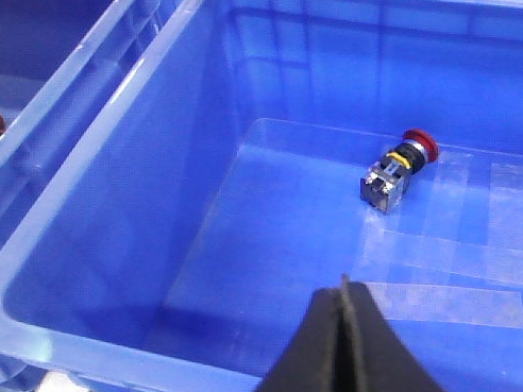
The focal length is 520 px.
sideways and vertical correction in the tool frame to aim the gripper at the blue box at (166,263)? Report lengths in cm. Left: 13.3 cm and down: 13.1 cm.
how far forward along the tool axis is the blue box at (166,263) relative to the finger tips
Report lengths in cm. 26.0 cm.
